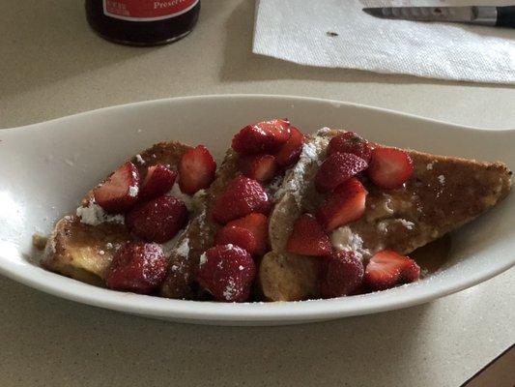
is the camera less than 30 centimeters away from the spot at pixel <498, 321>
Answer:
no
